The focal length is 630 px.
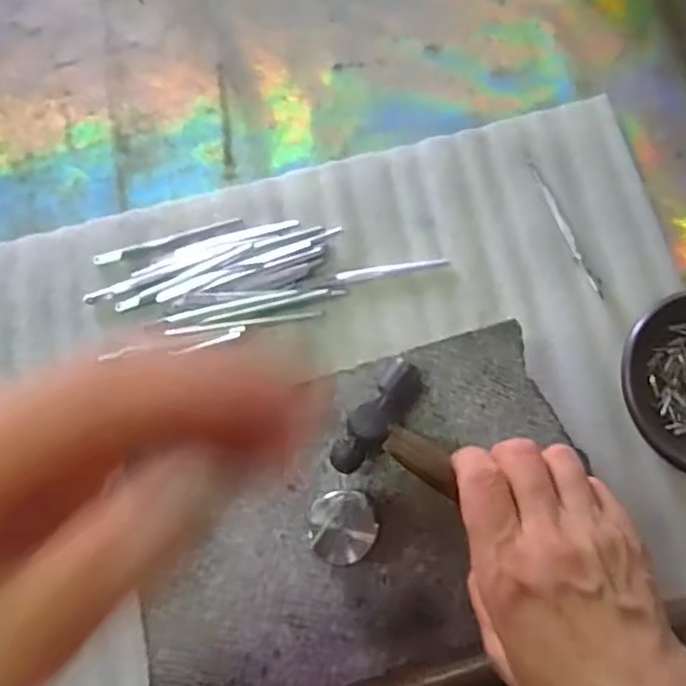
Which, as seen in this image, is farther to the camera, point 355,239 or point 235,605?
point 355,239

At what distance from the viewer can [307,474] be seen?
1.180 feet

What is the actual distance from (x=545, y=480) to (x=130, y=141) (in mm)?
380

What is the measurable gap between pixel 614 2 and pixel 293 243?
315mm

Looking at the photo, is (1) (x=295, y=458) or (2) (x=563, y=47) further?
(2) (x=563, y=47)

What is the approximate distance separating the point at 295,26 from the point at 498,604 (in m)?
0.427

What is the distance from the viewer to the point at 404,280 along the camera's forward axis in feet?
1.407

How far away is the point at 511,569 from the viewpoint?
0.267m

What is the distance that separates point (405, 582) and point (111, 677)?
19.4 centimetres

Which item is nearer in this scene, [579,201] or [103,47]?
[579,201]

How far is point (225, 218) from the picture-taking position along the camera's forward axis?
1.497 feet

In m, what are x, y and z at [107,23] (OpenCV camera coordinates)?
(-0.185, -0.255, 0.506)

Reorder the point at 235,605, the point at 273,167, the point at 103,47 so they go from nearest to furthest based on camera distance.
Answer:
the point at 235,605
the point at 273,167
the point at 103,47

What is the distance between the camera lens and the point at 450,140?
0.436 m

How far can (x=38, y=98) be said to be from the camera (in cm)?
50.6

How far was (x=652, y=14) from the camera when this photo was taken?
0.441m

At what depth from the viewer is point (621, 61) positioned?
16.94 inches

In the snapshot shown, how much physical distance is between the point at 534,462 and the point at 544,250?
0.569ft

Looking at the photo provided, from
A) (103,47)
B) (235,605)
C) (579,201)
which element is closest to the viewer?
(235,605)

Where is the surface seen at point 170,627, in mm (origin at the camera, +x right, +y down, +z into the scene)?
(-84, 140, 358)

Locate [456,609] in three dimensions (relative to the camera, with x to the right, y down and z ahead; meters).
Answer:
(0.059, 0.132, 0.334)

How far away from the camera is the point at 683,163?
1.349 feet

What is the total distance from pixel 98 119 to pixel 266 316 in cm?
21.0
